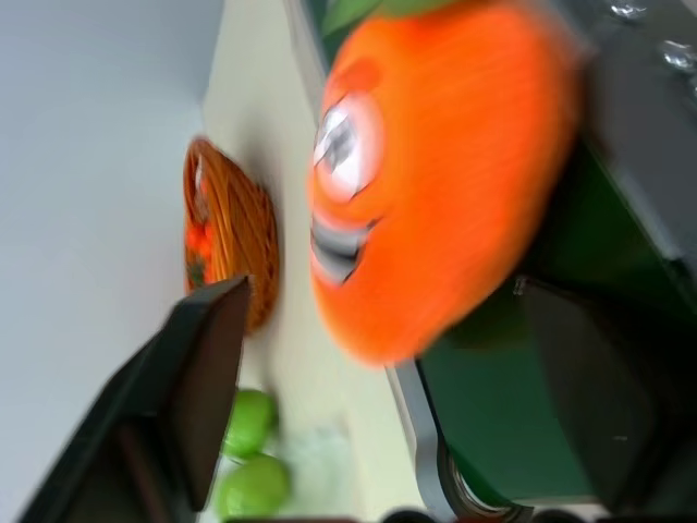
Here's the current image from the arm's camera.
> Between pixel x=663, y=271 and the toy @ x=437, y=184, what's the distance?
1.9 in
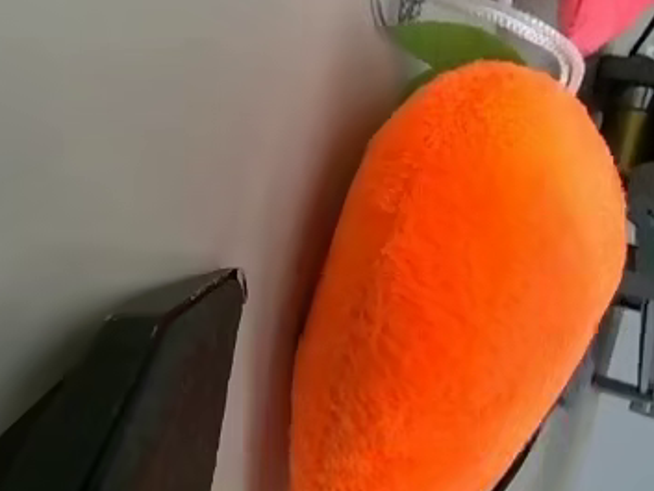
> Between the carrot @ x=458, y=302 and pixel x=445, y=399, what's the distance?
0.6 in
